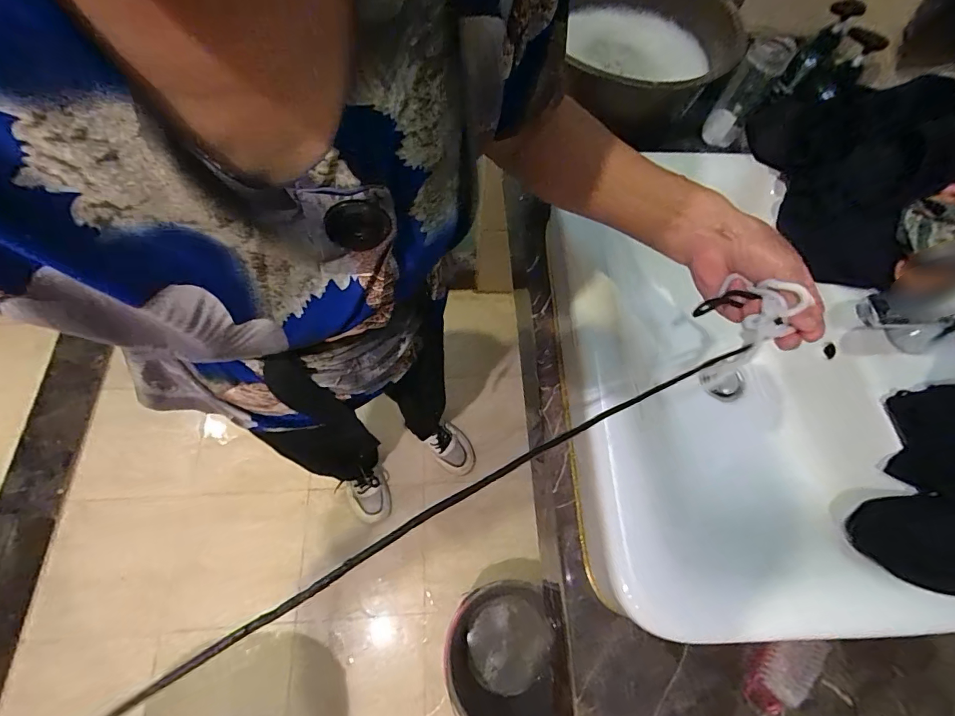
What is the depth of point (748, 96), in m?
0.650
